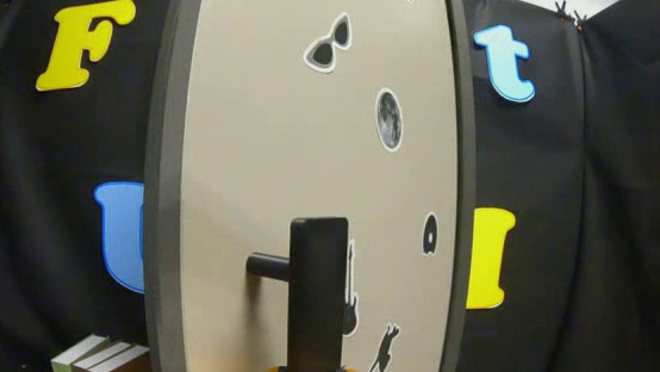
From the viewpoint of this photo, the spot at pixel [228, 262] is 142 mm away.
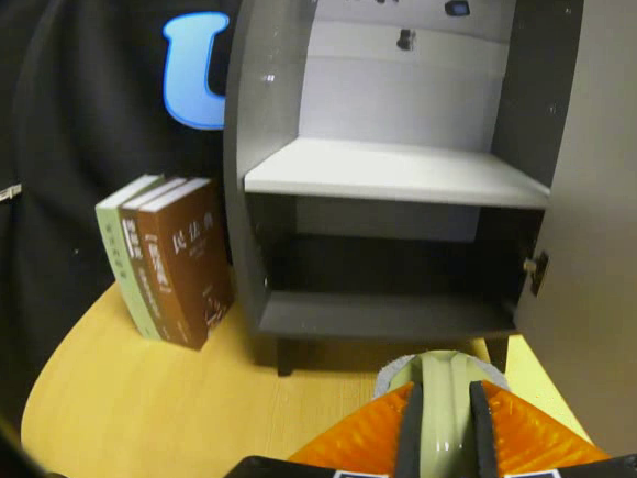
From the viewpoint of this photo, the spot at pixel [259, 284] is 441 mm away.
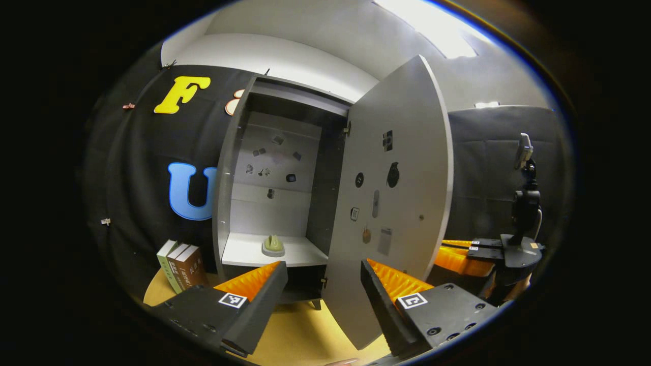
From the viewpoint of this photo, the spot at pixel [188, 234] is 568 mm away.
